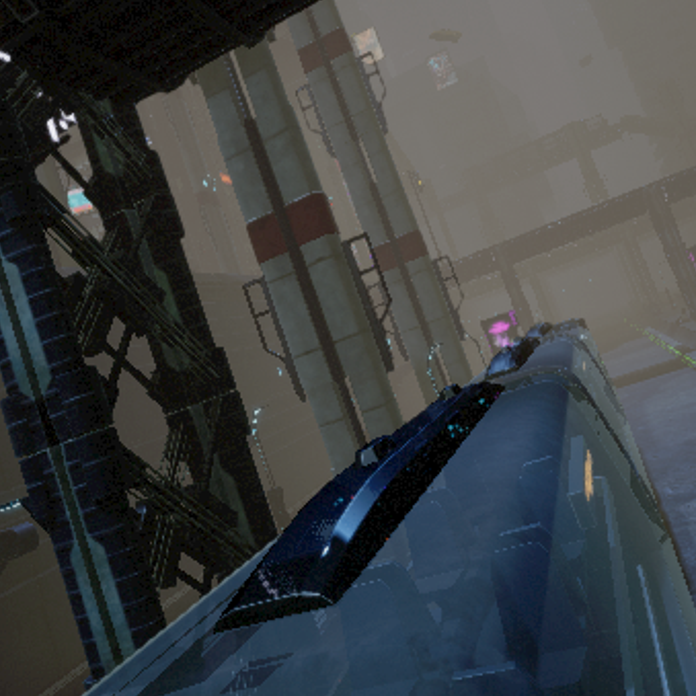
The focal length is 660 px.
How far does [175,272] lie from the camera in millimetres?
9257

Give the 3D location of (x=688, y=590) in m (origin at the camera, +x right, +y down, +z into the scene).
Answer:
(7.36, 5.16, 14.42)

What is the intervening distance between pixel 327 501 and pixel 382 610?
172 cm

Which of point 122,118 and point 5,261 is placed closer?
point 5,261

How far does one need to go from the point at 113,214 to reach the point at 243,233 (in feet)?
187

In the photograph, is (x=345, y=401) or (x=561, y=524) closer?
(x=561, y=524)

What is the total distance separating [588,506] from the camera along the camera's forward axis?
4652 millimetres

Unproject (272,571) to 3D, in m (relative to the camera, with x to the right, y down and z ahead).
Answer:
(-0.34, 1.01, 3.09)

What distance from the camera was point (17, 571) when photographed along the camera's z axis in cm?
2052

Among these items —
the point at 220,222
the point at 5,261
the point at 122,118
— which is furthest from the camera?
the point at 220,222

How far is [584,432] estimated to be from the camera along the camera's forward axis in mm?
9177

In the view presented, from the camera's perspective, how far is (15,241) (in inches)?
270

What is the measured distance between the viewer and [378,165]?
26204mm

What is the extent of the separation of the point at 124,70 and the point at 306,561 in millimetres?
6850

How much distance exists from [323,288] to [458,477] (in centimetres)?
828

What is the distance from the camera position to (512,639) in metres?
4.60

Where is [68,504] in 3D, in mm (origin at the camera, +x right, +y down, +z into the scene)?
(-2845, 1565, 6896)

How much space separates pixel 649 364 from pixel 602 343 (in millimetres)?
30952

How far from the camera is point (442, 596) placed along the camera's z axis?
6311 millimetres

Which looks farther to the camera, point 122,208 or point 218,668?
point 218,668

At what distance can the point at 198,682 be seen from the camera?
7017mm

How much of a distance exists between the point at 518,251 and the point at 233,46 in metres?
52.2

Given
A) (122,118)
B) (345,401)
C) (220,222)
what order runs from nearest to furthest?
(122,118) < (345,401) < (220,222)
